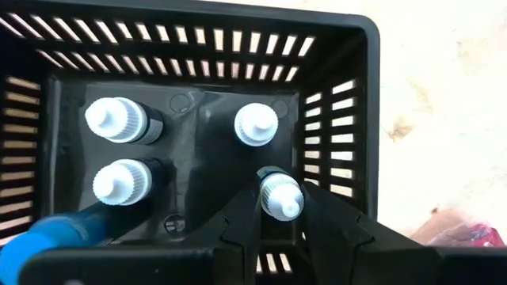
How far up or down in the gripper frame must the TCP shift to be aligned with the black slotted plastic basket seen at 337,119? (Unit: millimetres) Up 26mm.
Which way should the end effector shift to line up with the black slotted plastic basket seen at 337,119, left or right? Right.
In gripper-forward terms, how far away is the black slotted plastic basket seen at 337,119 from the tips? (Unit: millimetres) Around 18mm.
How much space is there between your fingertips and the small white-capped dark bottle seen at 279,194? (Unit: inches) Around 0.8in.
